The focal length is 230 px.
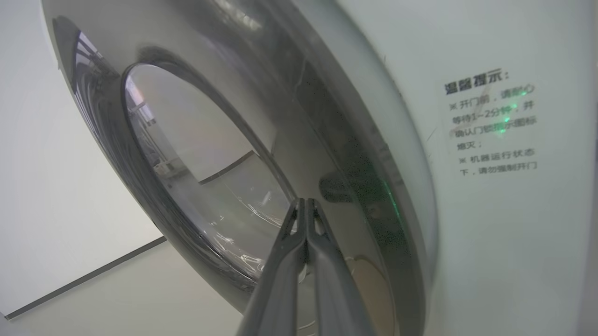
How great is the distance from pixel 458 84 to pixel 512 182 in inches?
1.65

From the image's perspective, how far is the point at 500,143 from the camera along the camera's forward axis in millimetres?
79

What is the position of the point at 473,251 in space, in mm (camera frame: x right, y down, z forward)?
(79, 39, 100)

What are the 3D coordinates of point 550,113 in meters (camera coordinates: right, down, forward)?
(0.080, -0.017, 0.068)

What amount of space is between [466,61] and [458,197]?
5.2cm

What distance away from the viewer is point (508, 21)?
6.4cm

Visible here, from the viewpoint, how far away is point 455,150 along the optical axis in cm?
8.8

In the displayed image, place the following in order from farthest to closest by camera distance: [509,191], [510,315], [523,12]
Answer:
[510,315] > [509,191] > [523,12]

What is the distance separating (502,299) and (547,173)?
69 millimetres

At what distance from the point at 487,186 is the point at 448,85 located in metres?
0.042

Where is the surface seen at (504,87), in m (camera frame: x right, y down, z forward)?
(0.068, -0.026, 0.072)

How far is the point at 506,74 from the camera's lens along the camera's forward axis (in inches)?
2.76

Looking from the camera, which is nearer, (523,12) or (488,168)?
(523,12)

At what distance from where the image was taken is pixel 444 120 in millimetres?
85

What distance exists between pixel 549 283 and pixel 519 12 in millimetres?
107

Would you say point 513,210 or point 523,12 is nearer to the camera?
point 523,12

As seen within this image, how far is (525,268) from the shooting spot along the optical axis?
0.299 ft

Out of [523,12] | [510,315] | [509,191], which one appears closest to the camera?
[523,12]

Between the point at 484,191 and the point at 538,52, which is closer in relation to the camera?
the point at 538,52

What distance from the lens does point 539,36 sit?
0.203 ft

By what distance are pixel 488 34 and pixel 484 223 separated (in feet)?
0.235

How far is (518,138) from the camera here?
0.076 meters

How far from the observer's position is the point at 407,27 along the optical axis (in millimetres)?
79
